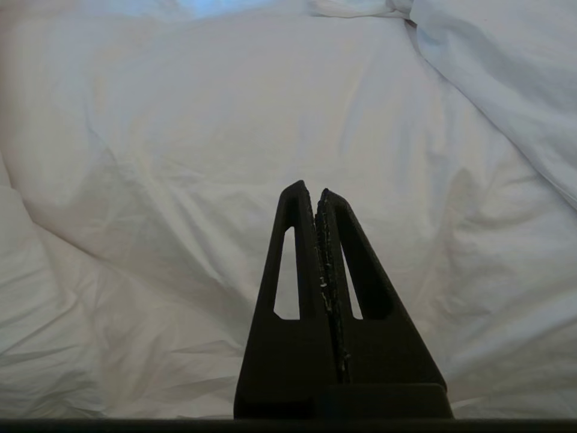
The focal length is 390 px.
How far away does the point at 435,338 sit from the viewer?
32.7cm

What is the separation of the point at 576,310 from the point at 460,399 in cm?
13.3

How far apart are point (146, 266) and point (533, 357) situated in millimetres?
340

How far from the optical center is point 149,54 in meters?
0.41

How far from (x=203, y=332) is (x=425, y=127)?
0.897 feet

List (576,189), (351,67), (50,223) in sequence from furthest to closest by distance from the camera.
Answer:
(351,67), (50,223), (576,189)

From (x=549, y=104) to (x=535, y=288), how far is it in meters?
0.15

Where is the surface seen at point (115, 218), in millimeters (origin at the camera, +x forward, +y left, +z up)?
(343, 154, -2)

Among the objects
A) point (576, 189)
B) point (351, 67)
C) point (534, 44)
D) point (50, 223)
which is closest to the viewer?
point (576, 189)

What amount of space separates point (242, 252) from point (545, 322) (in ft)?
0.81

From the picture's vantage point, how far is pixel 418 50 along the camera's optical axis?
40.5cm

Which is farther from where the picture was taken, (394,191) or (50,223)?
(50,223)

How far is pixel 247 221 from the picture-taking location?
1.059 feet

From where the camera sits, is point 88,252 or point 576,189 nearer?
point 576,189

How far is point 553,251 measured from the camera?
0.30 meters

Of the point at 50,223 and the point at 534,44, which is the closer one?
the point at 534,44

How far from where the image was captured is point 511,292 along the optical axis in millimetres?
306

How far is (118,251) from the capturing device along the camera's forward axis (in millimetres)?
352

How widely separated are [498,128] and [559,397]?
24.8 cm

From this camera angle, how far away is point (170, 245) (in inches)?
13.24

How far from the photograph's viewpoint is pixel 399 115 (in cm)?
34.4

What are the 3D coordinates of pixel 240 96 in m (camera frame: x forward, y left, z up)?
(0.368, 0.046, 0.114)

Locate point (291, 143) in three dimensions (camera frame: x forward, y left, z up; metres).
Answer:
(0.341, -0.002, 0.064)
